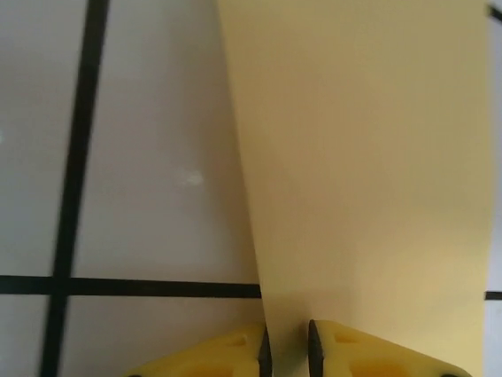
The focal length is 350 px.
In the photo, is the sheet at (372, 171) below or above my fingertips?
Above.
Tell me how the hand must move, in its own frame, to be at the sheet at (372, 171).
2.5 centimeters right / 3.6 centimeters up / 3.2 centimeters forward.
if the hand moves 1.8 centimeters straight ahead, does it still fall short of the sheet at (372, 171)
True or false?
True.
